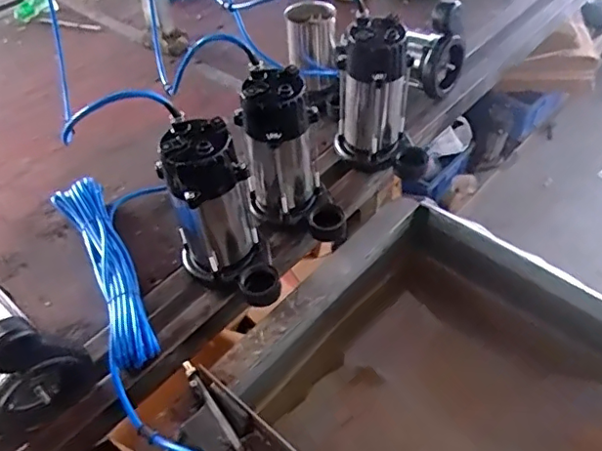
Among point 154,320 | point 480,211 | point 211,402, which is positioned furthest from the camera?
point 480,211

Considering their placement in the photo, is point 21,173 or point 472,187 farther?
point 472,187

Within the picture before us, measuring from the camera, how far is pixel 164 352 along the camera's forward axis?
716mm

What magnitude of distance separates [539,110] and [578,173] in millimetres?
241

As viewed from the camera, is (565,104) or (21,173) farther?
(565,104)

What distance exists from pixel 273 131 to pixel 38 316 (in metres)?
0.424

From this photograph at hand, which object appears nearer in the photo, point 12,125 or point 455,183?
point 12,125

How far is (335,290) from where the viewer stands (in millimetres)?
754

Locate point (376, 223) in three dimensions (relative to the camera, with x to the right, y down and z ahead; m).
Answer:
(0.113, -0.004, 0.821)

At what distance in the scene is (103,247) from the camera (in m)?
0.791

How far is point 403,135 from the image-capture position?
0.921 m

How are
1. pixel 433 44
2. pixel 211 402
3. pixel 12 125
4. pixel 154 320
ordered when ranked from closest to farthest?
pixel 211 402 → pixel 154 320 → pixel 433 44 → pixel 12 125

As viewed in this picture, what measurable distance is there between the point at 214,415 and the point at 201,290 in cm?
20.4

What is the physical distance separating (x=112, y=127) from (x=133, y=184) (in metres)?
0.135

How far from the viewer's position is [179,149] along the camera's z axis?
2.074 ft

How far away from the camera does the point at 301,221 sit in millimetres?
832

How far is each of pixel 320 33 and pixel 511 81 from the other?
1.038 m

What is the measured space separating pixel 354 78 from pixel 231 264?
32.8cm

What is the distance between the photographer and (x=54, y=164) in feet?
3.137

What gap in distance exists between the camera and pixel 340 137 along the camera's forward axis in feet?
3.023

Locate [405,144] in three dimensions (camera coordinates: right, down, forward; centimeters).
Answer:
(17.3, -13.4, 91.7)

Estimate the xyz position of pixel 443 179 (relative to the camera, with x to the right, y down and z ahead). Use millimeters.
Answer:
(462, -151, 1794)

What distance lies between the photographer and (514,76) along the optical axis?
5.795 ft
